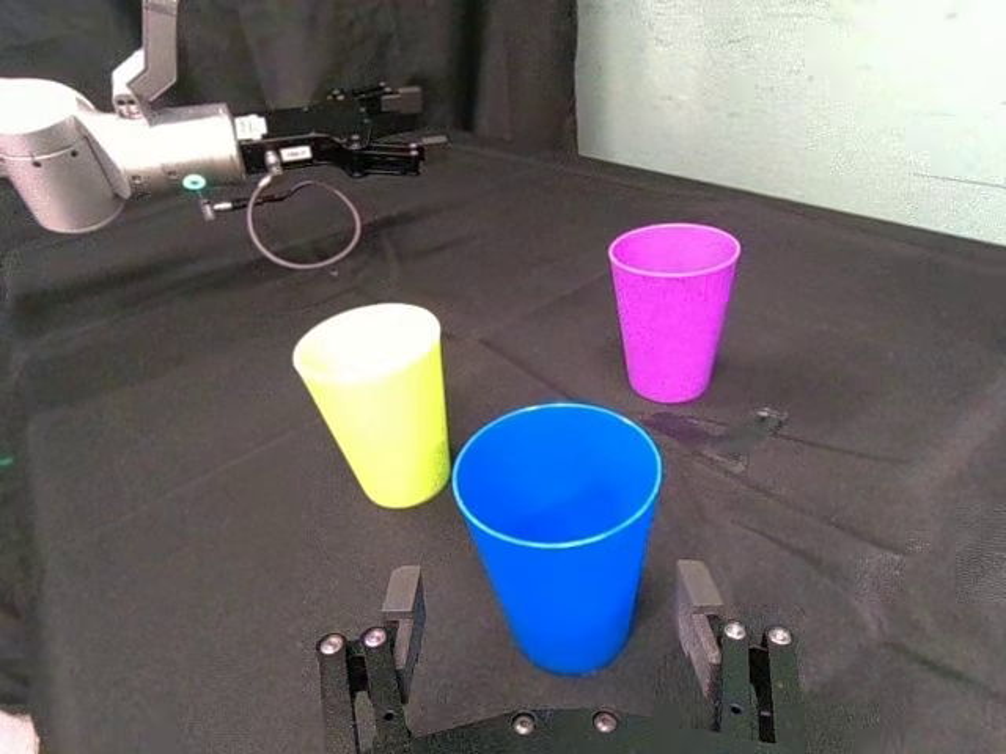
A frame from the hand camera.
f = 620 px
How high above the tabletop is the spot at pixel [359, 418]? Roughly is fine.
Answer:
0.06 m
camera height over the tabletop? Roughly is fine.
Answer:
0.21 m
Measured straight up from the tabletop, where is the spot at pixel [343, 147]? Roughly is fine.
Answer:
0.11 m
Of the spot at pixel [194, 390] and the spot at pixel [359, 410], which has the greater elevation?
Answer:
The spot at pixel [359, 410]
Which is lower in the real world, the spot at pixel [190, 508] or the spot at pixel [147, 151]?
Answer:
The spot at pixel [190, 508]
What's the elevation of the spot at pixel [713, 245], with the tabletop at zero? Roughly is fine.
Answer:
0.07 m
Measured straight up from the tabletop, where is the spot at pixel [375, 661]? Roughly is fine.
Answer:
0.09 m
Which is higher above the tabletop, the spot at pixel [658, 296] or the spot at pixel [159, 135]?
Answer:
The spot at pixel [159, 135]
